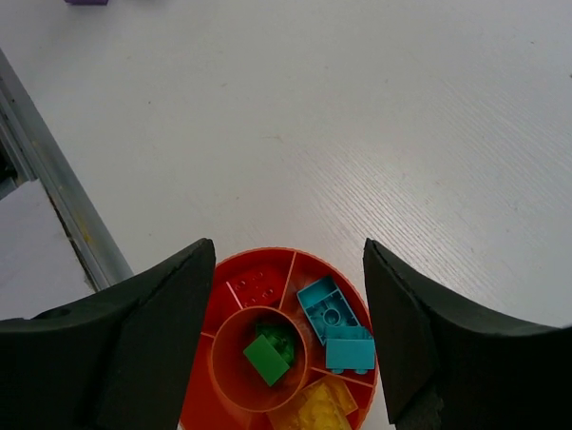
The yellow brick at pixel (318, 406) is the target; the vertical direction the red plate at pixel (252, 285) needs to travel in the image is down.
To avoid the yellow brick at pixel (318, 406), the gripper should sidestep left.
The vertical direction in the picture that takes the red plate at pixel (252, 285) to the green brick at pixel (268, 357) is down.
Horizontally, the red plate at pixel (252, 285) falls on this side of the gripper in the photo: left
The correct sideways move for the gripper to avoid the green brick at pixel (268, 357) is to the right.
